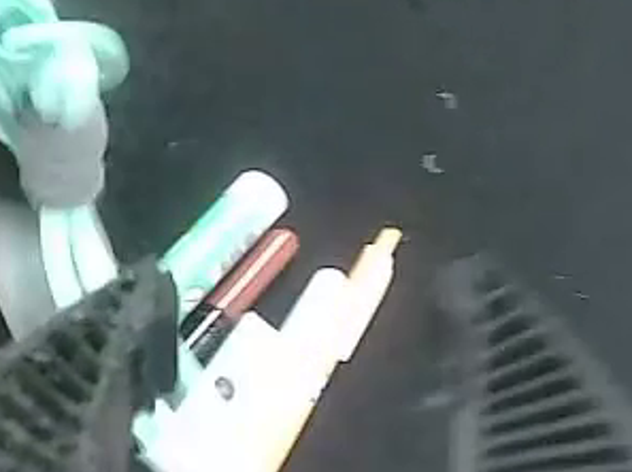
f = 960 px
Operator: What is the distance between the camera and the surface at 624,71? Roughly is fine.
Robot: about 451 mm
Operator: What is the distance between the camera and the surface at 535,130? Roughly is fine.
Robot: about 420 mm
Operator: What is the distance between the camera and the surface at 190,200? Roughly is fine.
Robot: about 347 mm
Operator: What is the distance between the camera and the surface at 322,13? Roughly is fine.
Robot: about 391 mm
Operator: What is the distance between the camera and the surface at 15,409? Roughly is fine.
Robot: about 97 mm
Operator: What is the distance between the camera and the surface at 277,383? Roughly is fine.
Robot: about 340 mm
Operator: Calculate the distance from the surface at 624,71 to the surface at 132,190. Roughly is fine.
Robot: about 242 mm
Operator: Checking: how far is the surface at 132,190 from my camera right now? Roughly is fine.
Robot: about 339 mm
